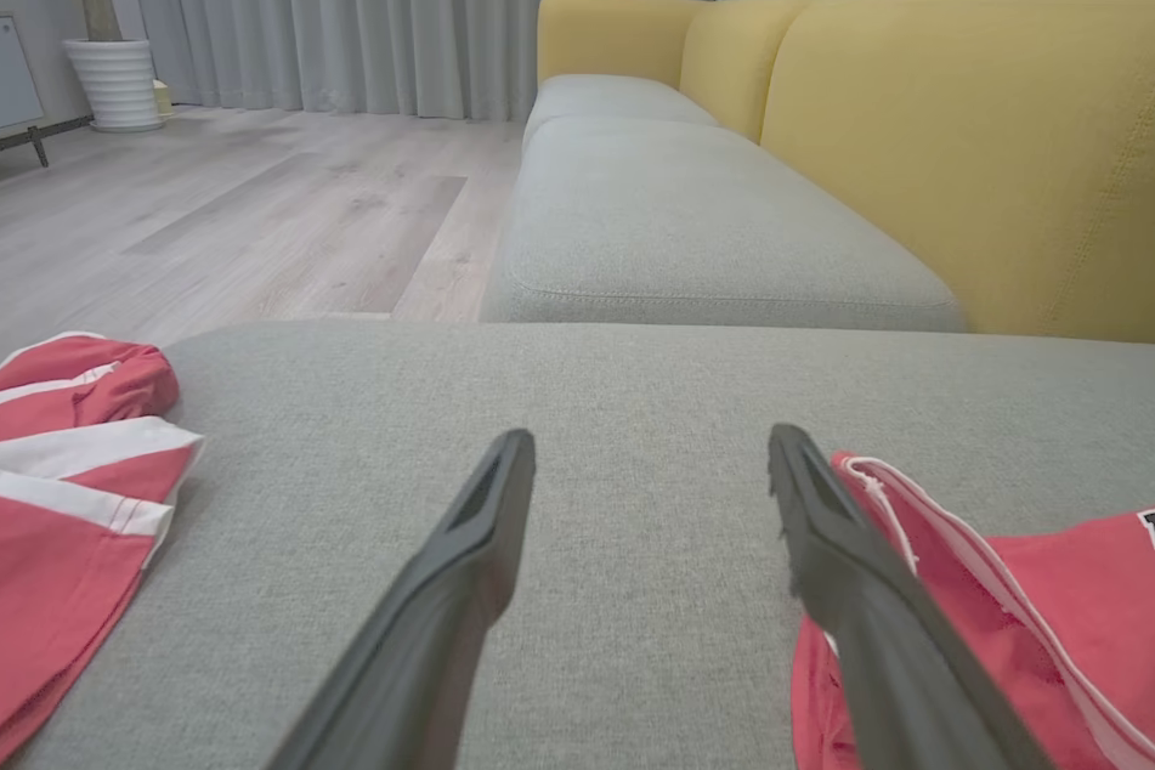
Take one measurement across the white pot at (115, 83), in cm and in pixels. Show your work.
True size ~ 28.4 cm
Endpoints: (84, 89), (153, 77)
Apparent size = sqrt((153 - 84)**2 + (89 - 77)**2) = 70 px
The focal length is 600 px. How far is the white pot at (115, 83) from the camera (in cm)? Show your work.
Depth = focal length * true size / apparent size = 600 * 28.4 / 70 = 243.4 cm
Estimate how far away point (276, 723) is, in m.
0.191
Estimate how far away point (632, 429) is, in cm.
33.4
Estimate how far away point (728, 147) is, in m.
1.243
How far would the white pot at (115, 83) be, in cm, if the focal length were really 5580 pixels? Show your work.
Depth = focal length * true size / apparent size = 5580 * 28.4 / 70 = 2263.9 cm
